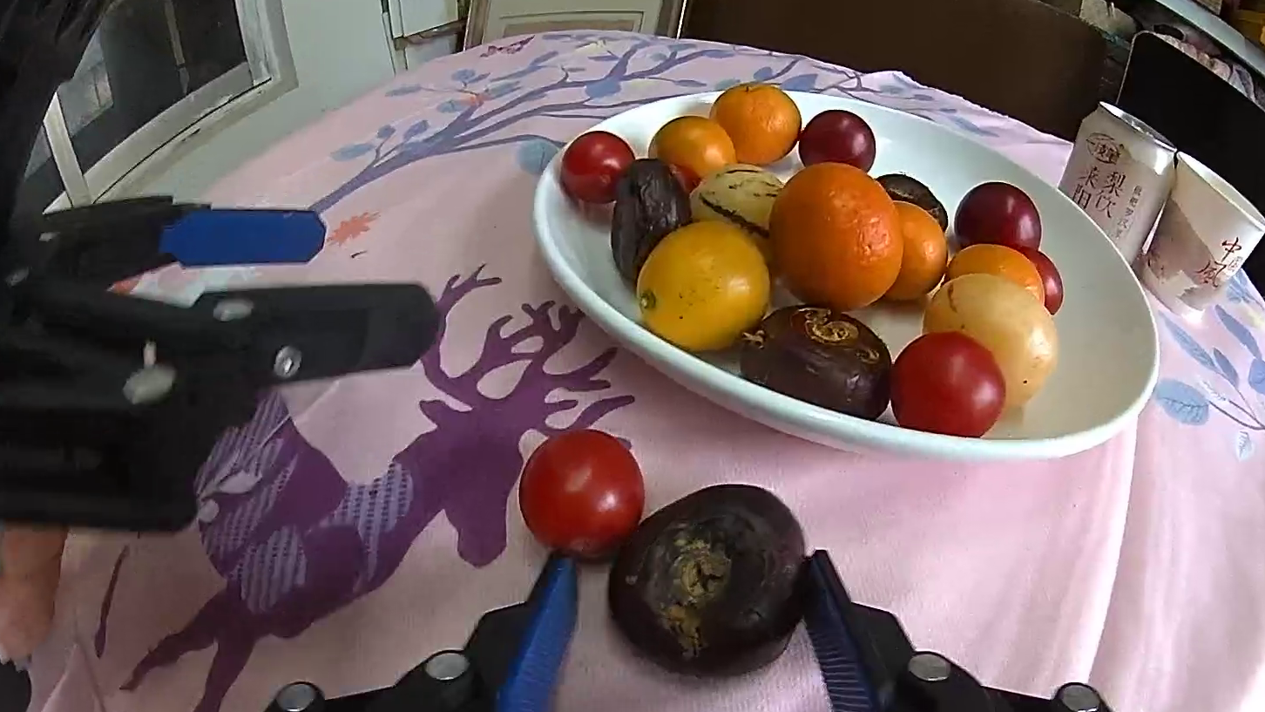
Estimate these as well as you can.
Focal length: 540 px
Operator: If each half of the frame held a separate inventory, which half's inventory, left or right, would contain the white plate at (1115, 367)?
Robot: right
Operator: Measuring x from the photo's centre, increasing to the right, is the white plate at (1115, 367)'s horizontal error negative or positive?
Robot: positive
